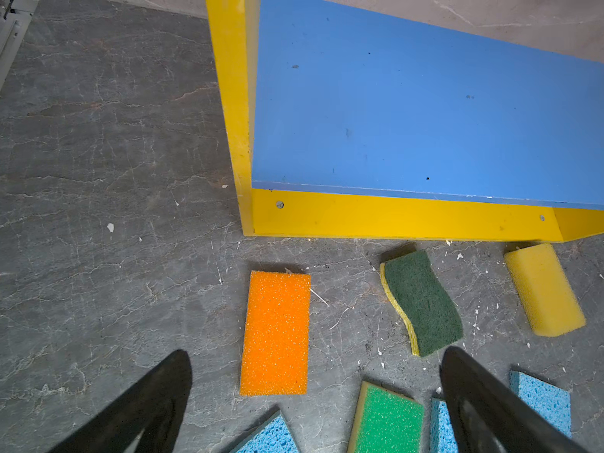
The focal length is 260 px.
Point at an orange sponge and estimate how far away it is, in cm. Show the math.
Position in the image: (277, 316)
Opposite edges: (245, 332), (308, 337)
Apparent size = √((308 - 245)² + (337 - 332)²) = 63 px
Physical size ≈ 6.7 cm
Depth = focal length × physical size / apparent size = 260 × 6.7 / 63 = 27.7 cm
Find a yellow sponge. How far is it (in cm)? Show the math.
Position in the image: (539, 277)
Opposite edges: (520, 299), (567, 281)
Apparent size = √((567 - 520)² + (299 - 281)²) = 50 px
Physical size ≈ 7.0 cm
Depth = focal length × physical size / apparent size = 260 × 7.0 / 50 = 36.4 cm
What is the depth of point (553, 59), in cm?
32.5
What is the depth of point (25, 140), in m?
0.30
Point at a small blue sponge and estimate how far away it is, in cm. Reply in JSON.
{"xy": [270, 444], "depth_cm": 25.1}
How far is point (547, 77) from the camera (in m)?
0.31
